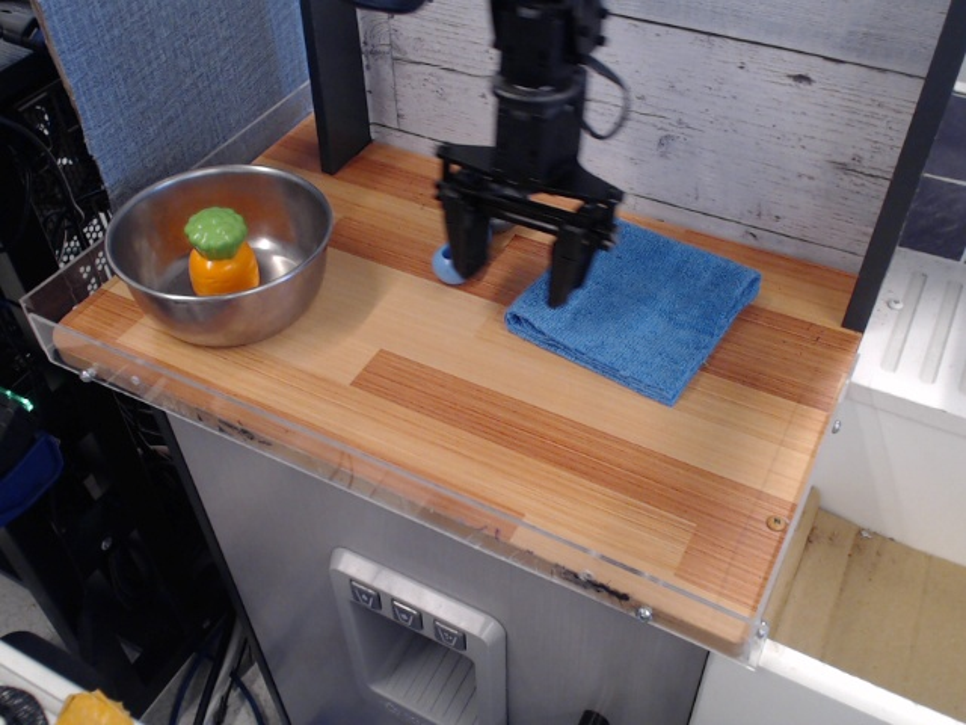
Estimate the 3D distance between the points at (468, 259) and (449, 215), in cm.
2.7
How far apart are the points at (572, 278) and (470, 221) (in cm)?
6.2
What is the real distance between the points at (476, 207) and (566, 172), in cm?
5.0
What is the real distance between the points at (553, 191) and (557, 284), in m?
0.050
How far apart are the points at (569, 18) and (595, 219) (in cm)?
9.5
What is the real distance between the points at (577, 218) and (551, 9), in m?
0.097
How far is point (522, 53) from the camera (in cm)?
40.9
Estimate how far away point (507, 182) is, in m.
0.447
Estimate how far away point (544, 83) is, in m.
0.413
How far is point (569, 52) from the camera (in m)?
0.412
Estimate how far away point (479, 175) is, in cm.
47.7
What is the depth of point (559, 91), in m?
0.418
